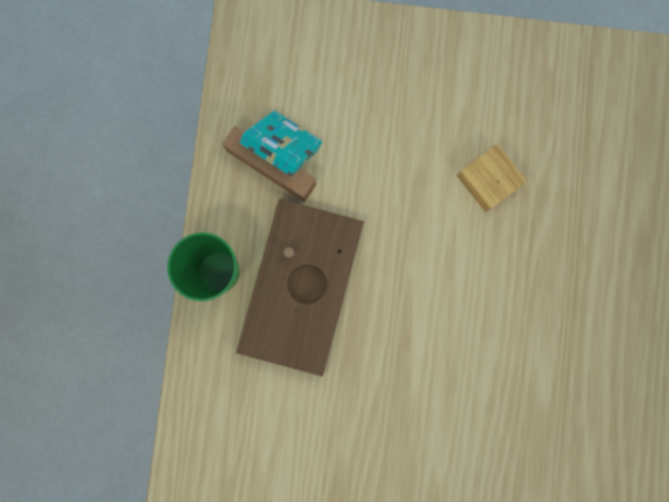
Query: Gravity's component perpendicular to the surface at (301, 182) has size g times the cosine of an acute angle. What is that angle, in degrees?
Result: 0 degrees
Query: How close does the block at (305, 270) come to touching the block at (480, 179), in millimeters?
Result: 150mm
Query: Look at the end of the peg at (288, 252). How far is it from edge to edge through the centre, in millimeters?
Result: 13mm
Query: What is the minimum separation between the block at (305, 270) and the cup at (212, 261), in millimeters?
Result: 24mm
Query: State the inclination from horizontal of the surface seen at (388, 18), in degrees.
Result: 0 degrees
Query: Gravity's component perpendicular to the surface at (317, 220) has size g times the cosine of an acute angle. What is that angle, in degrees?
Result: 0 degrees
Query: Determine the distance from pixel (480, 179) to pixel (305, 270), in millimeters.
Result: 270mm
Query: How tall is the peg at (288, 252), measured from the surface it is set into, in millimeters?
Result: 27mm
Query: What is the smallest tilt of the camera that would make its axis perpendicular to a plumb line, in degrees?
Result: 85 degrees
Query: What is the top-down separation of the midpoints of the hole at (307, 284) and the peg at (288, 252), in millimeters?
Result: 47mm
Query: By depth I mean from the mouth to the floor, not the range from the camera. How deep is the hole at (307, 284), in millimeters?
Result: 18mm
